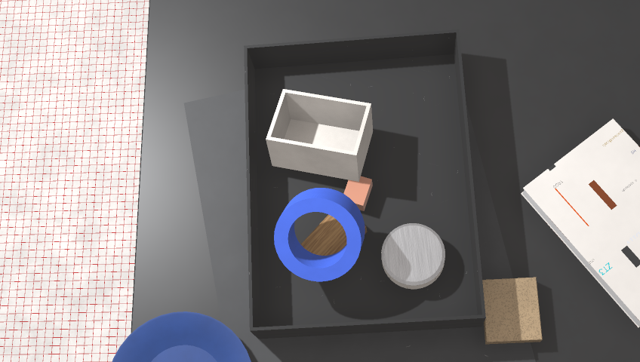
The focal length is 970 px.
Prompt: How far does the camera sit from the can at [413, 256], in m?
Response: 1.29 meters

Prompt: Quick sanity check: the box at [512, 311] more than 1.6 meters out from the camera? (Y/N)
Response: N

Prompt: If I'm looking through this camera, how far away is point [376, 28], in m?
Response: 1.43 meters

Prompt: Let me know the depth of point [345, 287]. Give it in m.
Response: 1.32 meters

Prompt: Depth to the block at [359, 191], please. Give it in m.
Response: 1.33 meters

